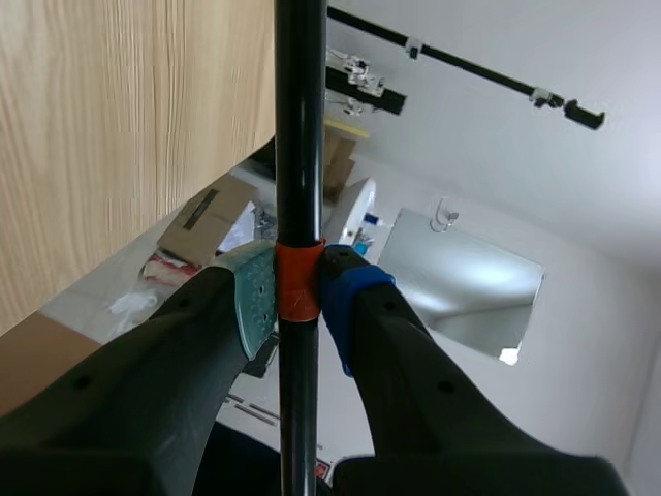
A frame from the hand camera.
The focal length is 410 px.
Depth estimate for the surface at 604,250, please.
7 ft
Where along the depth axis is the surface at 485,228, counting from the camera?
8 ft
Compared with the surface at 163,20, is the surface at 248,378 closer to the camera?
no
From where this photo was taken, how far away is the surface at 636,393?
7 ft
